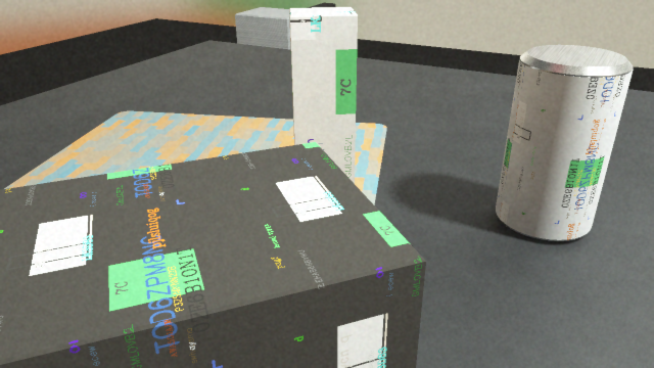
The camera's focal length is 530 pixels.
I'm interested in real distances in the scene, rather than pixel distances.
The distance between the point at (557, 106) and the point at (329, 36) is 148 mm.
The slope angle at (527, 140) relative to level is 90°.
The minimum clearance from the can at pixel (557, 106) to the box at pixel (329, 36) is 105 mm.
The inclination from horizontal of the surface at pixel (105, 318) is 0°.
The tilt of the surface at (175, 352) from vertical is 0°.
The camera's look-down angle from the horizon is 27°.
